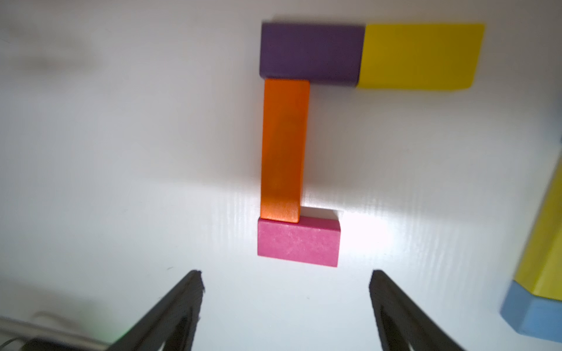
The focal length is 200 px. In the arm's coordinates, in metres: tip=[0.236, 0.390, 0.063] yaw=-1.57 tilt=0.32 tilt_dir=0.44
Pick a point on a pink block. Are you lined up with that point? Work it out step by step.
Pink block: at (305, 242)
Going straight down, the gripper lands at: (293, 237)
Offset right in the image ≈ 0.009 m
Offset up in the image ≈ -0.003 m
Image right, in the arm's axes = (cos(yaw), sin(yaw)) = (cos(-1.57), sin(-1.57)) = (0.001, -1.000)
Image up, in the arm's axes = (-sin(yaw), cos(yaw)) = (1.000, 0.001)
Move = offset right × image right + offset up × image up = 0.009 × (0.001, -1.000) + (-0.003) × (1.000, 0.001) = (-0.003, -0.009) m
Target = tip + move = (0.236, 0.390) + (-0.003, -0.009) = (0.233, 0.381) m
Distance to move = √((-0.003)² + (-0.009)²) = 0.009 m
Lined up (within 0.02 m)? 0.009 < 0.02, so yes
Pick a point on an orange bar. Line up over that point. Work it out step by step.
Orange bar: at (285, 96)
Going straight down, the gripper lands at: (293, 237)
Offset right in the image ≈ -0.005 m
Offset up in the image ≈ 0.089 m
Image right, in the arm's axes = (cos(yaw), sin(yaw)) = (cos(-1.57), sin(-1.57)) = (0.001, -1.000)
Image up, in the arm's axes = (-sin(yaw), cos(yaw)) = (1.000, 0.001)
Move = offset right × image right + offset up × image up = -0.005 × (0.001, -1.000) + 0.089 × (1.000, 0.001) = (0.089, 0.005) m
Target = tip + move = (0.236, 0.390) + (0.089, 0.005) = (0.325, 0.395) m
Distance to move = √(0.089² + 0.005²) = 0.089 m
Lined up already (within 0.02 m)? 0.089 ≥ 0.02, so no
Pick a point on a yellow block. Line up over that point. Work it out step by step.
Yellow block: at (414, 56)
Going straight down, the gripper lands at: (293, 237)
Offset right in the image ≈ 0.068 m
Offset up in the image ≈ 0.108 m
Image right, in the arm's axes = (cos(yaw), sin(yaw)) = (cos(-1.57), sin(-1.57)) = (0.001, -1.000)
Image up, in the arm's axes = (-sin(yaw), cos(yaw)) = (1.000, 0.001)
Move = offset right × image right + offset up × image up = 0.068 × (0.001, -1.000) + 0.108 × (1.000, 0.001) = (0.108, -0.068) m
Target = tip + move = (0.236, 0.390) + (0.108, -0.068) = (0.344, 0.322) m
Distance to move = √(0.108² + (-0.068)²) = 0.128 m
Lined up already (within 0.02 m)? 0.128 ≥ 0.02, so no
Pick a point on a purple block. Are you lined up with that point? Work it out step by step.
Purple block: at (313, 53)
Going straight down, the gripper lands at: (293, 237)
Offset right in the image ≈ 0.011 m
Offset up in the image ≈ 0.112 m
Image right, in the arm's axes = (cos(yaw), sin(yaw)) = (cos(-1.57), sin(-1.57)) = (0.001, -1.000)
Image up, in the arm's axes = (-sin(yaw), cos(yaw)) = (1.000, 0.001)
Move = offset right × image right + offset up × image up = 0.011 × (0.001, -1.000) + 0.112 × (1.000, 0.001) = (0.112, -0.011) m
Target = tip + move = (0.236, 0.390) + (0.112, -0.011) = (0.348, 0.379) m
Distance to move = √(0.112² + (-0.011)²) = 0.113 m
Lined up (within 0.02 m)? 0.113 ≥ 0.02, so no
